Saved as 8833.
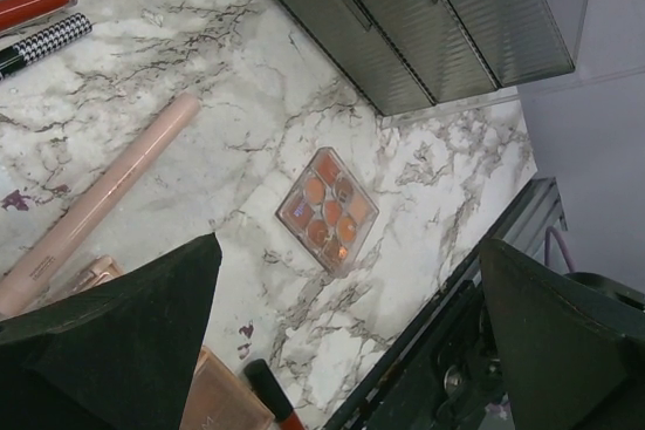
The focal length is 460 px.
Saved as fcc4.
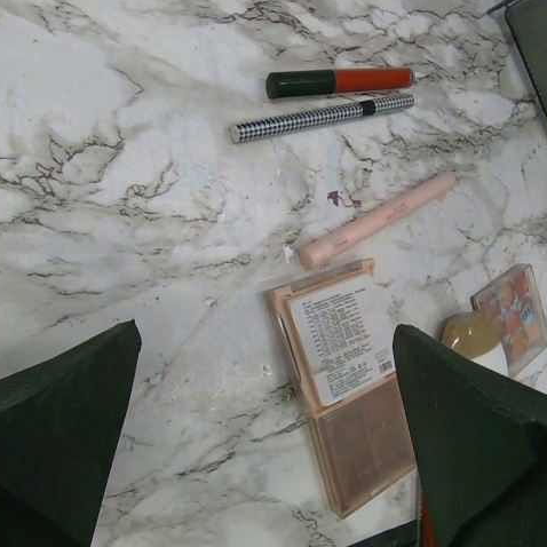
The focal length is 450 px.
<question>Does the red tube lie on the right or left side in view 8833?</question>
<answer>left</answer>
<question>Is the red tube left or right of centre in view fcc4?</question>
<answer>right</answer>
